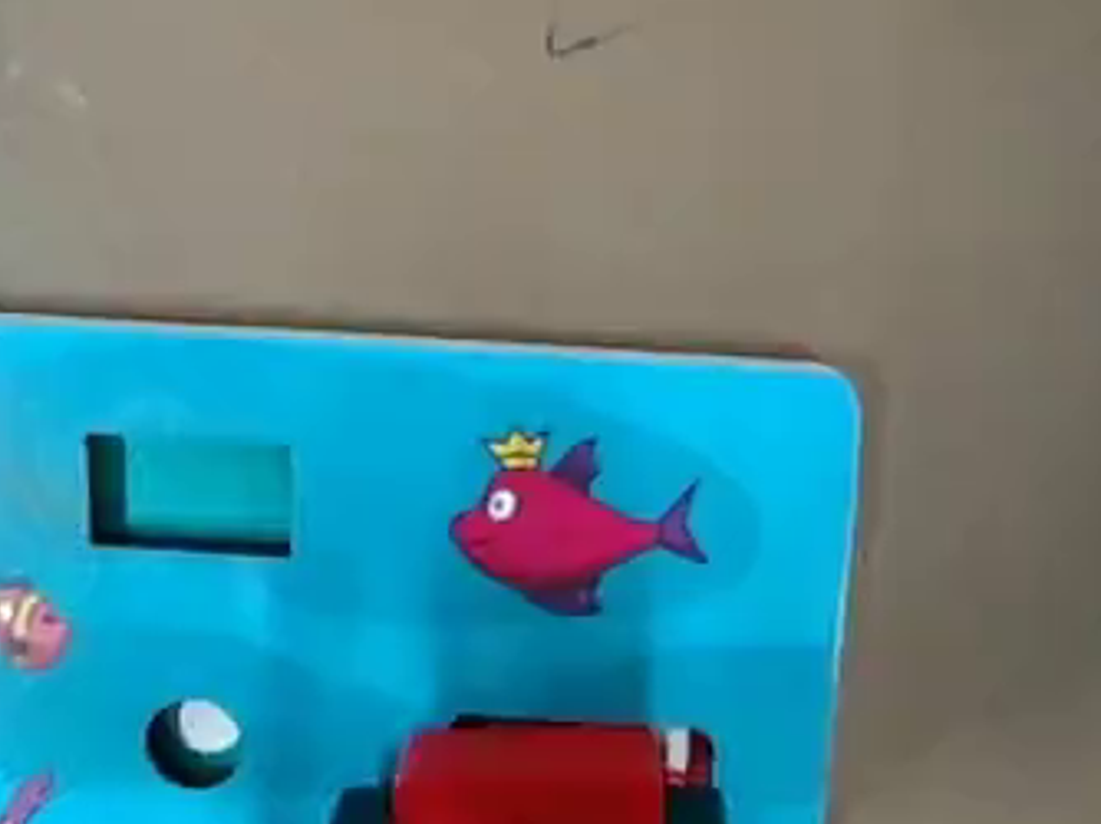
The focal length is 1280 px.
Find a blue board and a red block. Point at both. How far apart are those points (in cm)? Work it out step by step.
Blue board: at (311, 591), depth ≈ 15.8 cm
Red block: at (509, 789), depth ≈ 14.7 cm
Difference across the image ≈ 3.3 cm
Depth difference = 15.8 - 14.7 = 1.1 cm
Straight-line distance = sqrt(difference across the image^2 + depth difference^2) = sqrt(3.3^2 + 1.1^2) = 3.5 cm
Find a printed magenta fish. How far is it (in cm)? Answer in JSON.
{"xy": [545, 538], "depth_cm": 15.6}
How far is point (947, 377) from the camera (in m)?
0.156
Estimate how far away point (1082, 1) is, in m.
0.147
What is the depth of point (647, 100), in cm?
14.9
